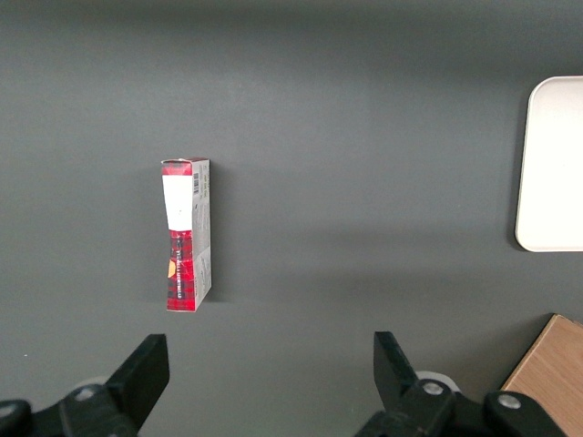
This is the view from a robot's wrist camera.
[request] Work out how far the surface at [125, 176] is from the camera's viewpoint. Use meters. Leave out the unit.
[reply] 0.526
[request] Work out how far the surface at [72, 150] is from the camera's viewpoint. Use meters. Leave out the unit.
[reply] 0.517
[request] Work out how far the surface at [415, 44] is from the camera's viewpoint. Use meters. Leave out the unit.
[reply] 0.498
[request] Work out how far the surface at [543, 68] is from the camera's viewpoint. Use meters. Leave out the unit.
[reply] 0.507
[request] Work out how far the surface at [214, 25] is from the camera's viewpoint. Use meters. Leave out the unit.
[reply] 0.491
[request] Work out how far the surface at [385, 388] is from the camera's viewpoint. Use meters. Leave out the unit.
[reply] 0.119
